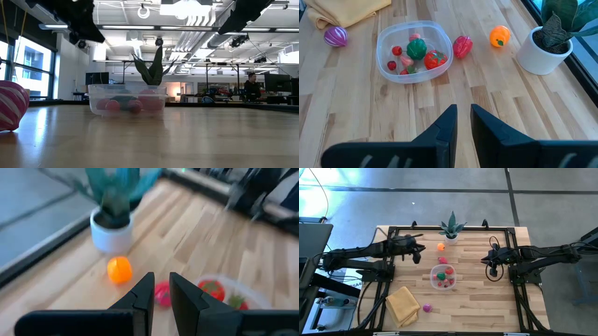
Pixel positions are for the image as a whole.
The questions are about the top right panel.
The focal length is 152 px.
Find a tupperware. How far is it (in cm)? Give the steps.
Position in the image: (383, 65)
Endpoints: (376, 57), (452, 46)
Apparent size = sqrt((452 - 376)^2 + (57 - 46)^2) = 77 px
Real size ≈ 17.8 cm
Depth = focal length * real size / apparent size = 152 * 17.8 / 77 = 35.1 cm
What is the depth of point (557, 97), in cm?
36.2
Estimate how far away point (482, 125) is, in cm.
7.5
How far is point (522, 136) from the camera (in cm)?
6.1
